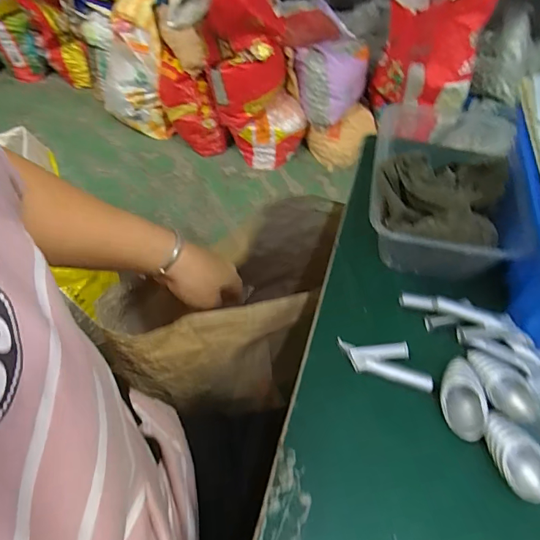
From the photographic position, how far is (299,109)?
1.490m

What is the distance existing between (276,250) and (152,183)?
1092 millimetres

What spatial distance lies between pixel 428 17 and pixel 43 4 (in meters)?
1.927

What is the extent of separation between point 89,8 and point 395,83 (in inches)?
62.17

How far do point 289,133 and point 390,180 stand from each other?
3.998 feet

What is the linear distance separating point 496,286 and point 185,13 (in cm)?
131.9

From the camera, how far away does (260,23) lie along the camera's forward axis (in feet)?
4.113

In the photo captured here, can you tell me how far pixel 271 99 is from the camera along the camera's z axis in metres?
1.442

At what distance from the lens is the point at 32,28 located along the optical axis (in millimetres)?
2072

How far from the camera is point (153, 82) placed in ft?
5.195

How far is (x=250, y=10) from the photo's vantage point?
3.957 ft

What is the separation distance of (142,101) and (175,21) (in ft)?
1.305

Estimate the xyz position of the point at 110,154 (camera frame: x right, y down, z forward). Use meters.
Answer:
(-0.673, -0.487, 1.711)

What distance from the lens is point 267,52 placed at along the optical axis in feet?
4.279

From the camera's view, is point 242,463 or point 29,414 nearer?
point 29,414

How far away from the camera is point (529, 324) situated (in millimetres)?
277

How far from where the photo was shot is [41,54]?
208.2cm

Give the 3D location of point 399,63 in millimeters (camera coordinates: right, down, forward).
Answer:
(388, -619, 1214)

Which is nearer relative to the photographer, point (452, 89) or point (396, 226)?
point (396, 226)

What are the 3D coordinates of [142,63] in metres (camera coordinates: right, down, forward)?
(-0.525, -0.853, 1.675)

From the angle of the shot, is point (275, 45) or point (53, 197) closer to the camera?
point (53, 197)

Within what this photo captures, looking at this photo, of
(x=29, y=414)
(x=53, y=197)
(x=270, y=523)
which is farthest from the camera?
(x=53, y=197)

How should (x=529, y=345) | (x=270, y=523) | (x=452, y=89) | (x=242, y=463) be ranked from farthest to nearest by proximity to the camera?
(x=452, y=89), (x=242, y=463), (x=529, y=345), (x=270, y=523)
